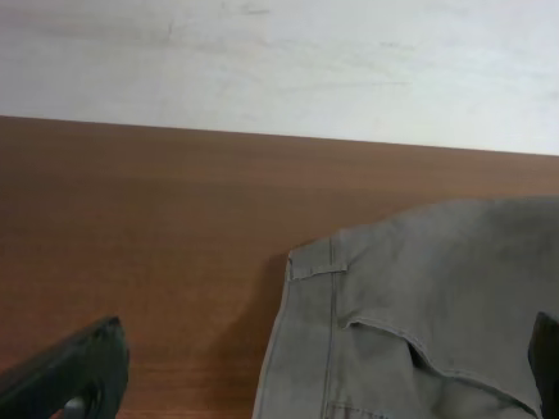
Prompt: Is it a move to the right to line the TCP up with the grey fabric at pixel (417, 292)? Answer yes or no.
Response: Yes.

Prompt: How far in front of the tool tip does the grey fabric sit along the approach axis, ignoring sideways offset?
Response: Around 21.7 cm.

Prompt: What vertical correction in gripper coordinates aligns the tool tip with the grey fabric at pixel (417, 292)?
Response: 17.0 cm down.

